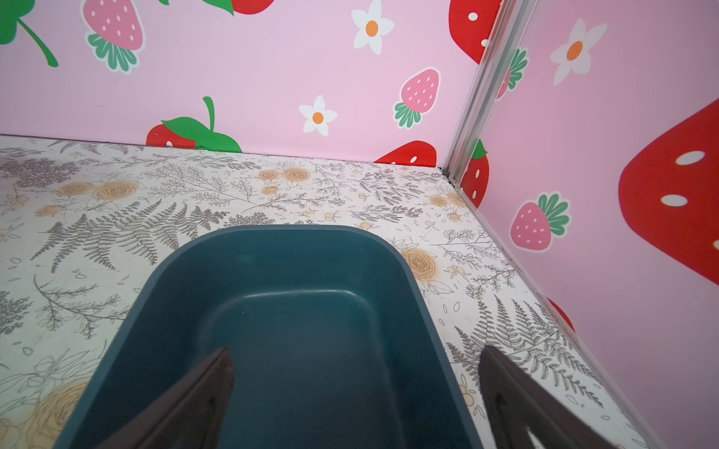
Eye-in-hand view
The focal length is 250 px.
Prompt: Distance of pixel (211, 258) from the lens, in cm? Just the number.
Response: 18

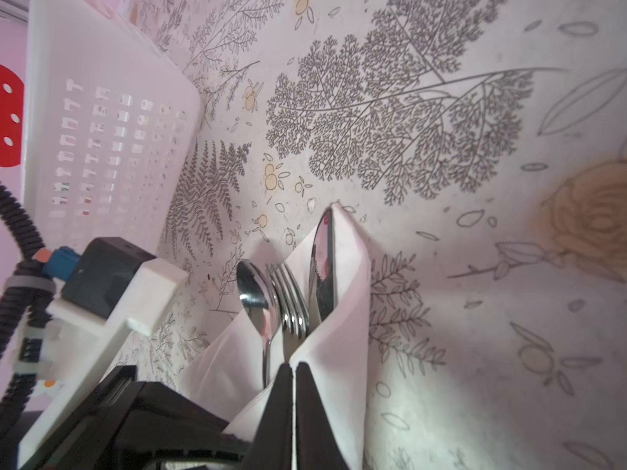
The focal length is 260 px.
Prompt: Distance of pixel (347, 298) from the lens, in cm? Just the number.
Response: 12

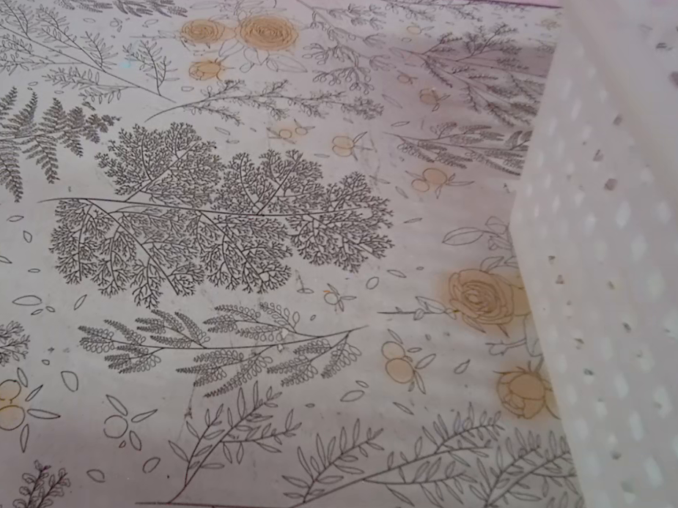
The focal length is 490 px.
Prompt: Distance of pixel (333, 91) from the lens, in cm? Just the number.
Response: 29

